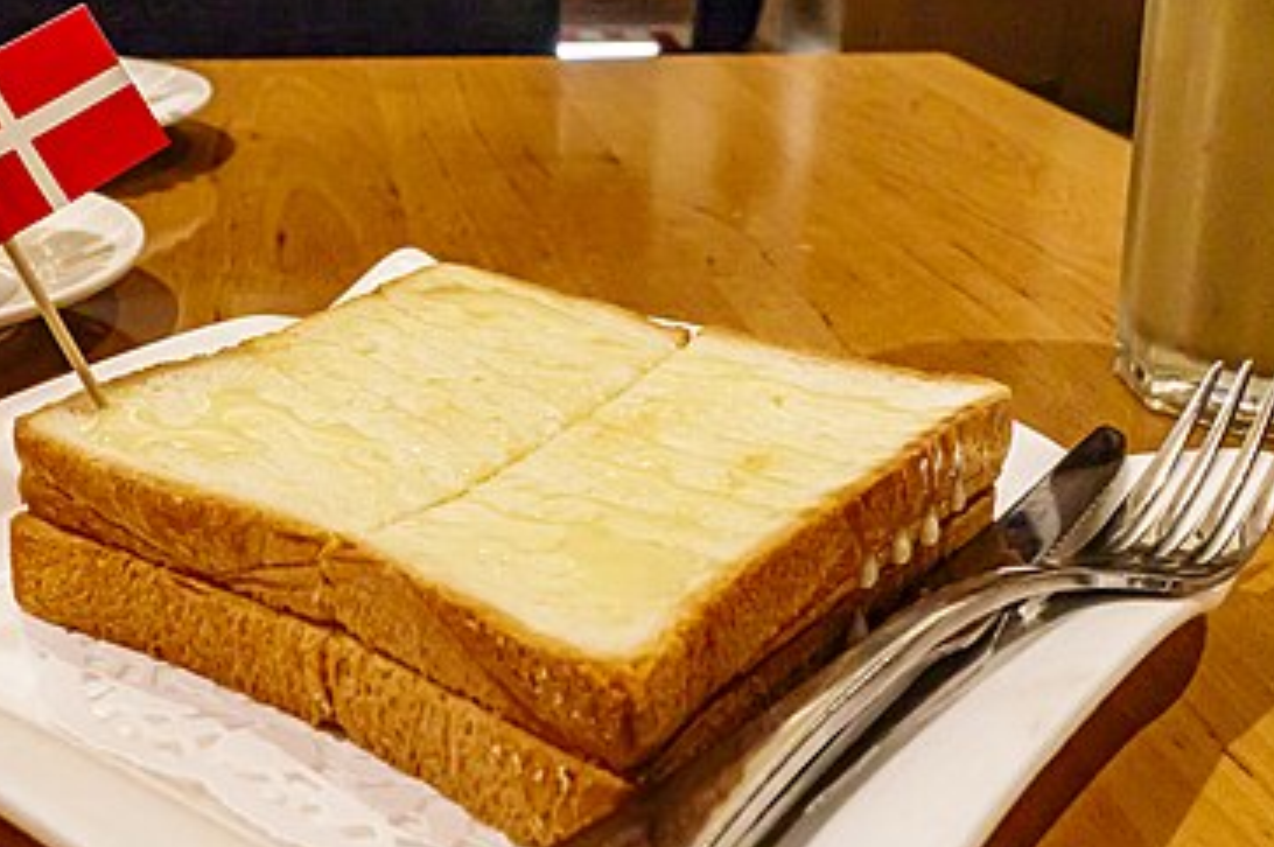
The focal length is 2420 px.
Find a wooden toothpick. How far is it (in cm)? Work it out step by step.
Position in the image: (54, 320)
Opposite edges: (8, 239), (103, 407)
Span in pixels = √((103 − 8)² + (407 − 239)²) = 193 px
Real span ≈ 3.5 cm
Depth = focal length × real span ÷ span in pixels = 2420 × 3.5 ÷ 193 = 43.9 cm
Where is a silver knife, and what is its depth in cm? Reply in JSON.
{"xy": [656, 841], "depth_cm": 31.6}
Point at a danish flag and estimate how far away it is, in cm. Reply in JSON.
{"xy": [40, 124], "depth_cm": 44.4}
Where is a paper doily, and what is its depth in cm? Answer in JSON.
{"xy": [260, 761], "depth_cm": 36.7}
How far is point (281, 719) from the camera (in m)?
0.38
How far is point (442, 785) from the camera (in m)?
0.36
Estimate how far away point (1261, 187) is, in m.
0.49
